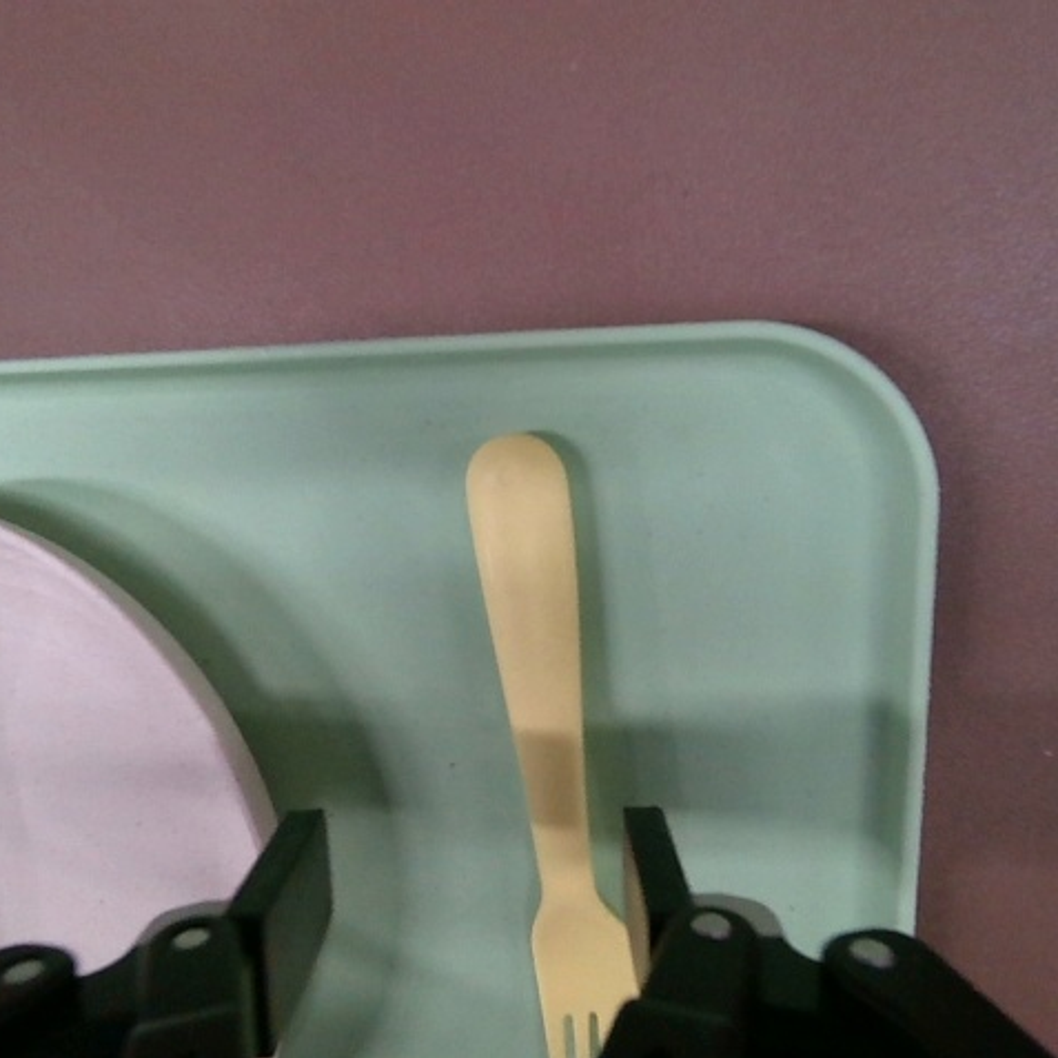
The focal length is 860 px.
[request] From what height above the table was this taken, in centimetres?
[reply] 18.0
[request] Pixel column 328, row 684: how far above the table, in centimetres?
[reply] 0.0
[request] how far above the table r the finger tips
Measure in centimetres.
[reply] 4.0
